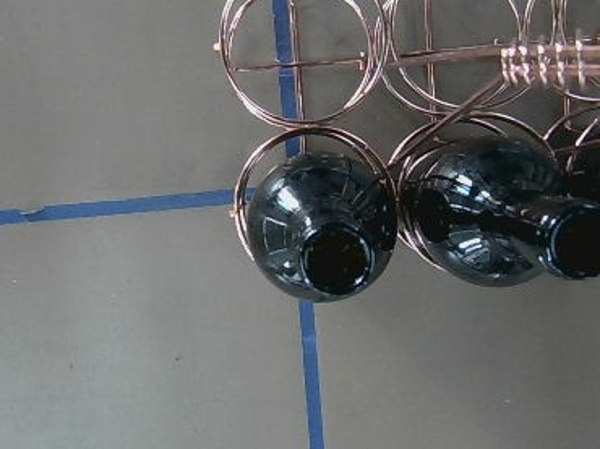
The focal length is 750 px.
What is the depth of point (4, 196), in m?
0.514
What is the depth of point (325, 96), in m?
0.500
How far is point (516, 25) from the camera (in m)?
0.492
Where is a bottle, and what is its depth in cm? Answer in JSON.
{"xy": [325, 237], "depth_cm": 25.4}
